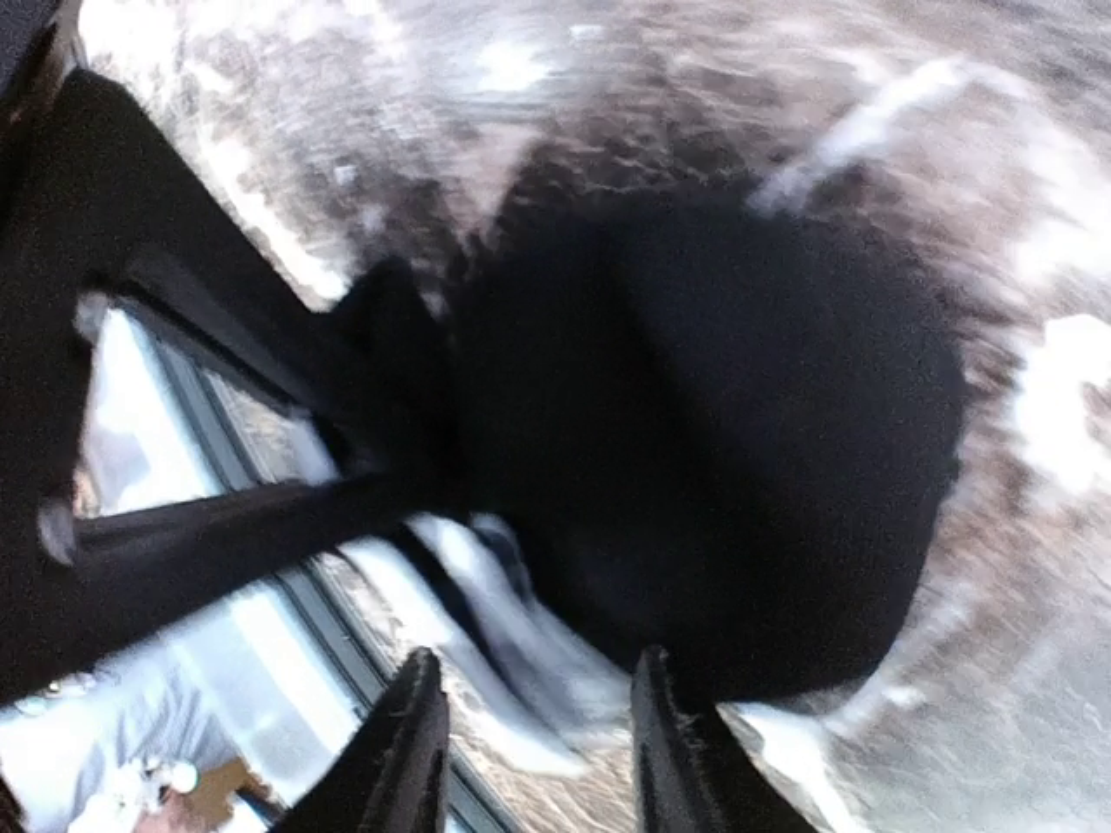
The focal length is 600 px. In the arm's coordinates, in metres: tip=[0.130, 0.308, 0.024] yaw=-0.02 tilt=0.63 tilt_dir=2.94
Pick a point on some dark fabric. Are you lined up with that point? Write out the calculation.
Dark fabric: pixel (712, 394)
Where the gripper would land if lowered vertically: (568, 689)
Error right in the image ~ 0.018 m
Error up in the image ~ 0.057 m
Image right, in the arm's axes = (cos(yaw), sin(yaw)) = (cos(-0.02), sin(-0.02)) = (1.000, -0.020)
Image up, in the arm's axes = (-sin(yaw), cos(yaw)) = (0.020, 1.000)
Move = error right * image right + error up * image up = 0.018 * (1.000, -0.020) + 0.057 * (0.020, 1.000) = (0.019, 0.057) m
New position = tip + move = (0.130, 0.308) + (0.019, 0.057) = (0.149, 0.365) m
Length of the move = sqrt(0.019**2 + 0.057**2) = 0.060 m
Lined up (within 0.02 m)? 0.060 >= 0.02, so no
